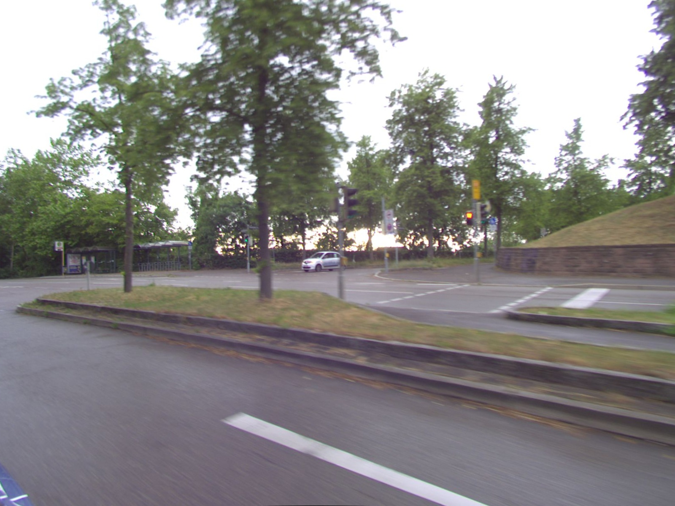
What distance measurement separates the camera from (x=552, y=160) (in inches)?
1540

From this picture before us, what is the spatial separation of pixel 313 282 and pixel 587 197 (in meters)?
27.4

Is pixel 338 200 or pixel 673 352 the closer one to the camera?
pixel 673 352

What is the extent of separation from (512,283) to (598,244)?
4.86m

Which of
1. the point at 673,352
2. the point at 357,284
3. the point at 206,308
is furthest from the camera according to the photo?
the point at 357,284

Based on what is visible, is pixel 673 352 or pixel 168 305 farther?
pixel 168 305

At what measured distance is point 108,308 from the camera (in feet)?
36.5

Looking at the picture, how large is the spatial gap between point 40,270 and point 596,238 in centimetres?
5371

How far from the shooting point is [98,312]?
10410 millimetres

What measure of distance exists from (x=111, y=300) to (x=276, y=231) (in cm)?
2368

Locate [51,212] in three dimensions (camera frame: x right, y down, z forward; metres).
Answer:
(-29.55, -4.07, 42.18)

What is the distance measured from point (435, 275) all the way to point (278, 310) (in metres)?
15.9

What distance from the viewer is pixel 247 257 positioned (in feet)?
132

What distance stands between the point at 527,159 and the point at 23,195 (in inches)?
1976

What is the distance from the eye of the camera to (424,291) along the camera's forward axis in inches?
632

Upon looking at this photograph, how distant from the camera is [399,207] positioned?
29.1 metres

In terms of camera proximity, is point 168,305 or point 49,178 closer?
point 168,305

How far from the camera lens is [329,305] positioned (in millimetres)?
9671

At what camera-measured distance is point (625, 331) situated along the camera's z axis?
644 cm

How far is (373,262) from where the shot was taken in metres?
41.8

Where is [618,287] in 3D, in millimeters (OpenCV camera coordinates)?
(8821, 1048, 13649)

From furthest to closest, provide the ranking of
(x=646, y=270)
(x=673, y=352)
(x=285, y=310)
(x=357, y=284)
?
(x=357, y=284)
(x=646, y=270)
(x=285, y=310)
(x=673, y=352)

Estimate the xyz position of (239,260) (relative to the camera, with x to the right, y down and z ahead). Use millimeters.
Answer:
(-9407, 674, 39952)
